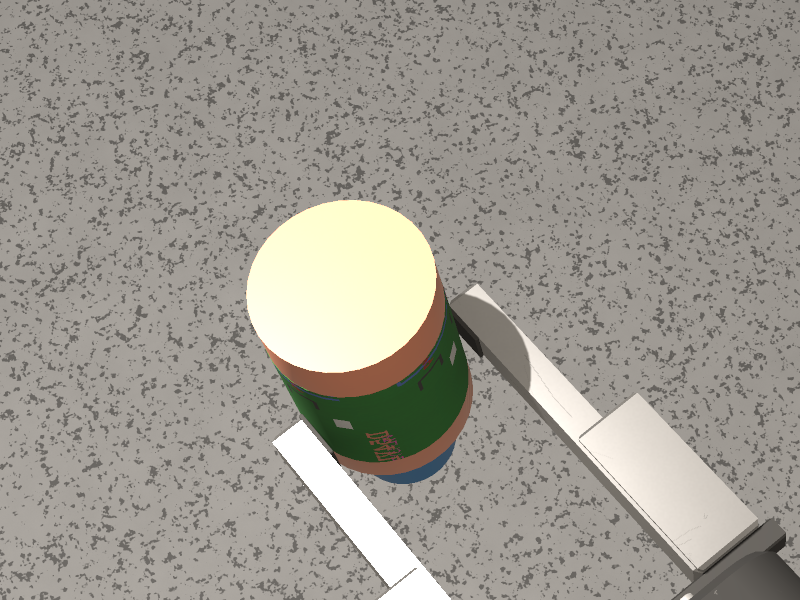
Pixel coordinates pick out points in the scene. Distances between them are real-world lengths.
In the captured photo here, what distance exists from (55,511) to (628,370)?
0.486m

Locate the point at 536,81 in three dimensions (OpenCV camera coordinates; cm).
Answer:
(12.3, -19.7, 168.7)

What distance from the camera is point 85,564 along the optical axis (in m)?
1.487

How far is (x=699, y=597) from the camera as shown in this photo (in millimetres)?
444

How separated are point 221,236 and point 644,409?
1.159 m

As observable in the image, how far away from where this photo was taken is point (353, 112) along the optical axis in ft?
5.480

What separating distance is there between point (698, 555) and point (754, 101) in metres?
1.268

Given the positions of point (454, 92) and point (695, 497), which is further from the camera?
point (454, 92)

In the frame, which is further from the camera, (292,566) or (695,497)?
(292,566)

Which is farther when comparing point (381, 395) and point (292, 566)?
point (292, 566)

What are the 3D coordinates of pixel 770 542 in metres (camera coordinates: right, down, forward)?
(0.092, 0.060, 0.461)

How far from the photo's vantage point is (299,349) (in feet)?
1.495

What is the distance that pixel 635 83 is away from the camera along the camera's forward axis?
5.535ft

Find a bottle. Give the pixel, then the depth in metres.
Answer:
[364, 337], 0.454 metres

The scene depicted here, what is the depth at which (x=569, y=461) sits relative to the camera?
153.0 centimetres

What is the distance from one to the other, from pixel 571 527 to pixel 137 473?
13.97 inches

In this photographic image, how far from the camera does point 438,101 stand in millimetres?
1676

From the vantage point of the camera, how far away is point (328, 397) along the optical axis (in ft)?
1.529
